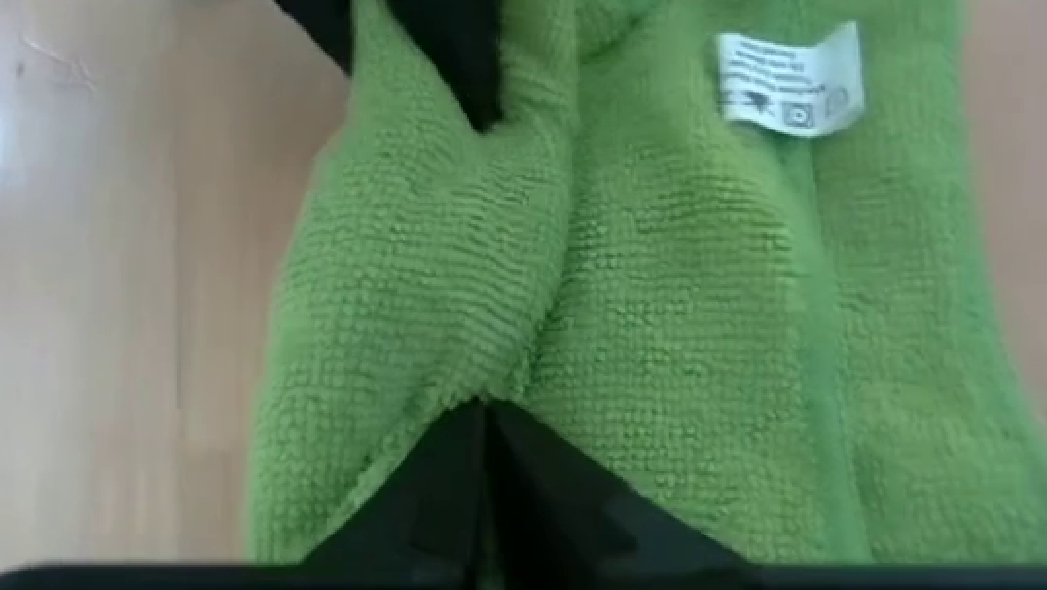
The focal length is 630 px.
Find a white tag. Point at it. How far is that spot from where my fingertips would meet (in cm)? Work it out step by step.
Where the fingertips would meet: at (495, 427), depth ≈ 10.9 cm
White tag: at (793, 86), depth ≈ 12.5 cm
Ahead = object depth − fingertip depth = 12.5 − 10.9 = 1.6 cm
Right of the fingertips ≈ 6.1 cm
Down from the fingertips ≈ -6.5 cm
Distance = √(ahead² + right² + down²) = √(1.6² + 6.1² + (-6.5)²) = 9.1 cm
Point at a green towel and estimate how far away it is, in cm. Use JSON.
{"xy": [666, 273], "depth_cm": 11.5}
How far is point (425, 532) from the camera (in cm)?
6.2
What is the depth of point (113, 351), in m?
0.124
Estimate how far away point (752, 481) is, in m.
0.104
